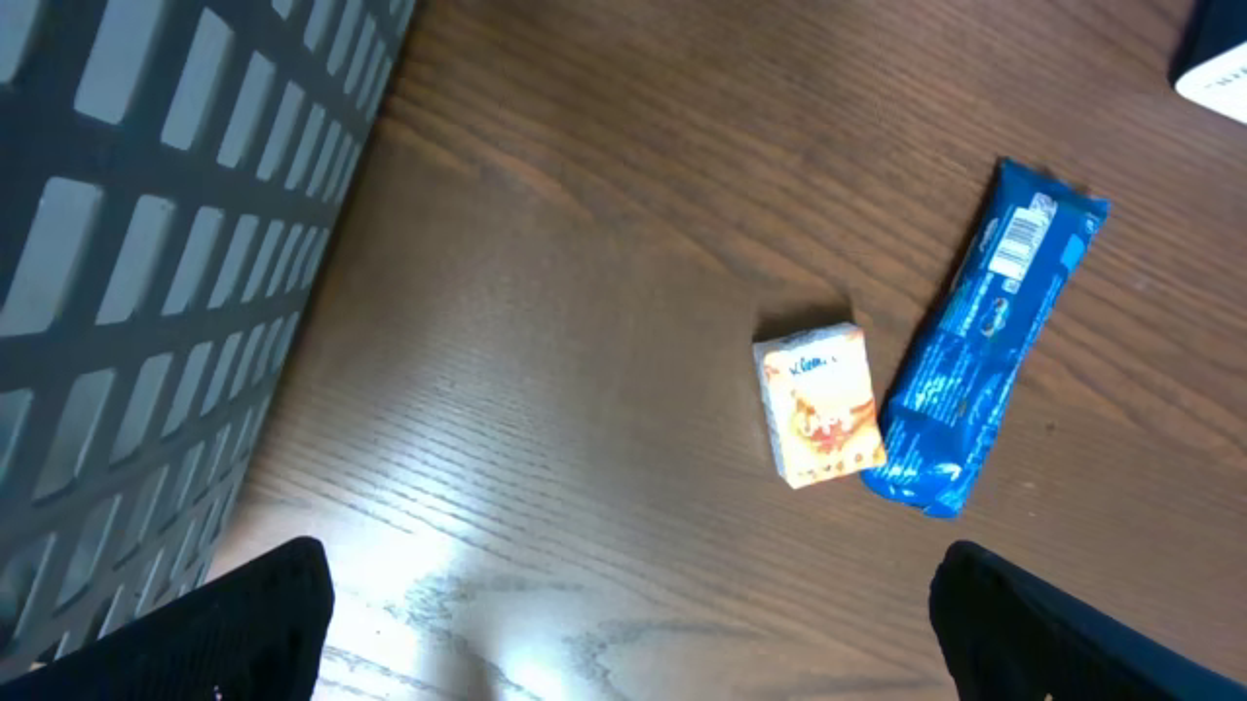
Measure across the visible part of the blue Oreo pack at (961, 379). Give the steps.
Physical size ~ 18.7 cm
Opposite edges: (902, 501), (1058, 181)
Size in the image = sqrt((1058 - 902)**2 + (501 - 181)**2) = 356 px
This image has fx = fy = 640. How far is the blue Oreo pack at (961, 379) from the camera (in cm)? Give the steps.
Distance = focal length * physical size / size in the image = 640 * 18.7 / 356 = 33.6 cm
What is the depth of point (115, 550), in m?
0.162
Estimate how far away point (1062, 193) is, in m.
0.324
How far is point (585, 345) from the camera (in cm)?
32.6
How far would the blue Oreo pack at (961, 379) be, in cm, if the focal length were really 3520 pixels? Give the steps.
Distance = focal length * physical size / size in the image = 3520 * 18.7 / 356 = 184.9 cm
